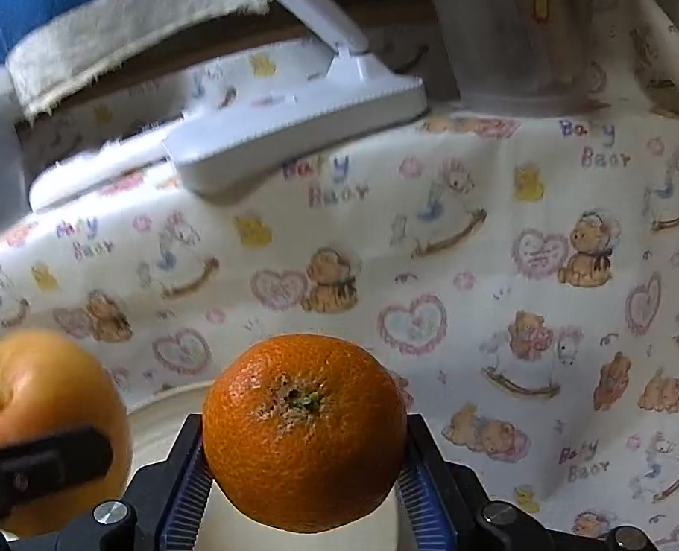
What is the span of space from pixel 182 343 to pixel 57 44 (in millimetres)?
191

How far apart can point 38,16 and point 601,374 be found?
1.172 feet

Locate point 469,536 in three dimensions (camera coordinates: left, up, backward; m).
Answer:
(-0.024, -0.046, -0.069)

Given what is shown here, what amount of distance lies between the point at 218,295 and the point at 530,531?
0.622 feet

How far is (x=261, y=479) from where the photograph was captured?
8.4 cm

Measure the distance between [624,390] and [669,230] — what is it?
88 millimetres

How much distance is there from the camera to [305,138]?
0.19 m

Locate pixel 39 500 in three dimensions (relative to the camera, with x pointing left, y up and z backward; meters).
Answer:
(0.086, -0.064, -0.099)

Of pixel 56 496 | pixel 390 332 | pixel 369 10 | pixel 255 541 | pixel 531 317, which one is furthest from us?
pixel 369 10

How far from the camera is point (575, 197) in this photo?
0.629 feet

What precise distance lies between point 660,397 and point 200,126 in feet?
0.98

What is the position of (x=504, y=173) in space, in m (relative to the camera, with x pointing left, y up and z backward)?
(-0.075, 0.046, -0.194)

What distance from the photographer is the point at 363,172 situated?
0.20 m

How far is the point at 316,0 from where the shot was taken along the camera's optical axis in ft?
0.63

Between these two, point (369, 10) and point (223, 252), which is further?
point (369, 10)

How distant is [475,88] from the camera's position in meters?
0.21

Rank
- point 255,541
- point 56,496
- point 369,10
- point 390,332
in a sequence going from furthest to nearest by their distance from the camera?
point 369,10, point 390,332, point 255,541, point 56,496

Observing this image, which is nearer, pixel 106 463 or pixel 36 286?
pixel 106 463

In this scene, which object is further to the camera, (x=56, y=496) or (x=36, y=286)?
(x=36, y=286)

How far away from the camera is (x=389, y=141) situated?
0.20 meters

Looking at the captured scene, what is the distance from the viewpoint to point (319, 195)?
200mm

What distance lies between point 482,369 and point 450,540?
162 millimetres

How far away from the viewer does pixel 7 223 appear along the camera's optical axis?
23.9cm
